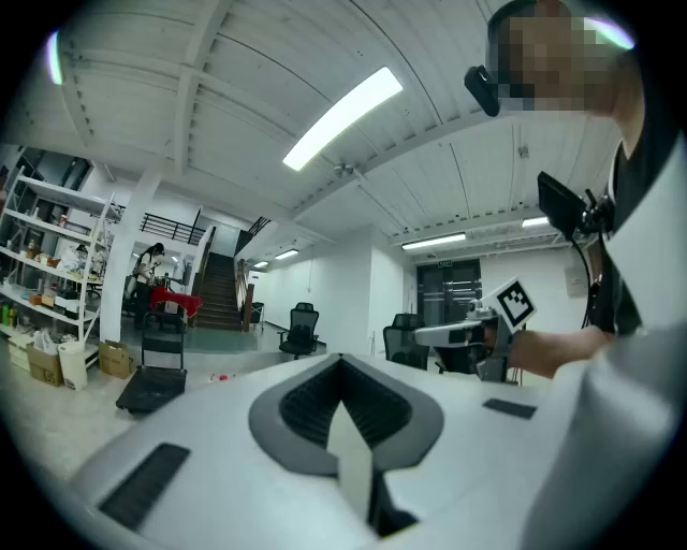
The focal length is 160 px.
As far as I can tell, the spot at <235, 327> is 3.76 m from the camera.
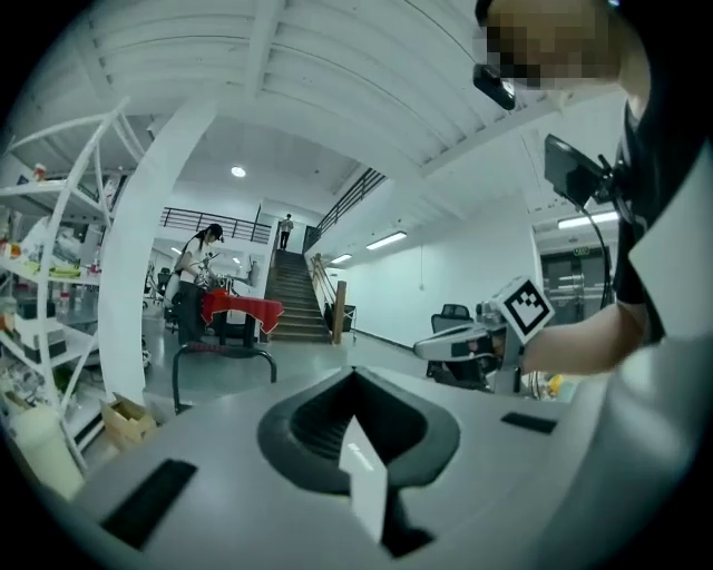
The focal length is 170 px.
As far as I can tell, the spot at <290, 317> is 3.45 m from the camera.
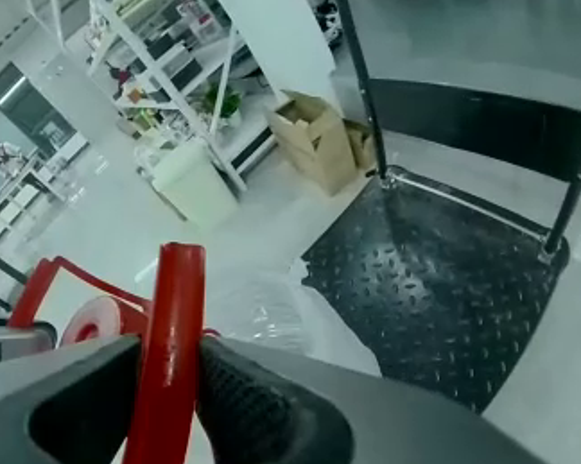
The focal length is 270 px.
As far as I can tell, the spot at <214, 129> is 1.19 m from the camera.
